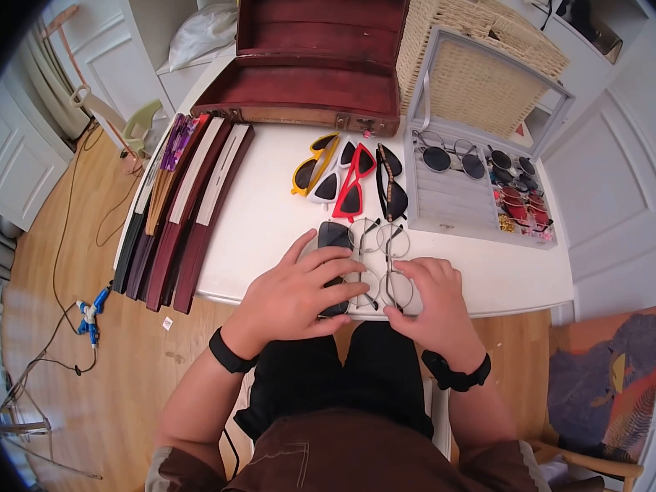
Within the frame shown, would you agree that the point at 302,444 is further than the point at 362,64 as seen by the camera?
No

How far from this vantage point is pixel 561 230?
0.39 metres

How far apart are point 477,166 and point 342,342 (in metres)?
0.49

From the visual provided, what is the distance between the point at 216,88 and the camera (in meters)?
0.47

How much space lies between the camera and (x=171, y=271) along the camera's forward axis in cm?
32.8

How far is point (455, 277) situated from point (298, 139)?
34.5 cm

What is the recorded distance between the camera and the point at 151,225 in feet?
1.06

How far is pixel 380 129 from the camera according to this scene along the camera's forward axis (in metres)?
0.39

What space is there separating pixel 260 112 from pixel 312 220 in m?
0.21

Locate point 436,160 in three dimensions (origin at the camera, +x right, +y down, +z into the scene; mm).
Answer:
(187, -153, 408)

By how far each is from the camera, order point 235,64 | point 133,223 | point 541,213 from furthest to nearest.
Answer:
point 235,64, point 541,213, point 133,223

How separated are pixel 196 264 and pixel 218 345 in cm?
12.7

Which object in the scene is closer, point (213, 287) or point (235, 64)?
point (213, 287)

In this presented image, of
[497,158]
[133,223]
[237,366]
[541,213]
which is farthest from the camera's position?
[497,158]

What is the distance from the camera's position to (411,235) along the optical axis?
0.38 metres

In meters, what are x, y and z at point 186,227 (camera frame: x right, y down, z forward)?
(-0.215, -0.029, 0.348)

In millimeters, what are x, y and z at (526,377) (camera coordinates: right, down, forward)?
(1053, 703, 933)

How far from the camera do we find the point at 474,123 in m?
0.45

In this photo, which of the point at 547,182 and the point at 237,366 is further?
the point at 547,182

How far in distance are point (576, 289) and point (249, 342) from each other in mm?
1569

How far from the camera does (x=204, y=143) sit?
0.36 meters

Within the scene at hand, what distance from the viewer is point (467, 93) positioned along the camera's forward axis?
382 millimetres

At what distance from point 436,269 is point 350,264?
0.11 m
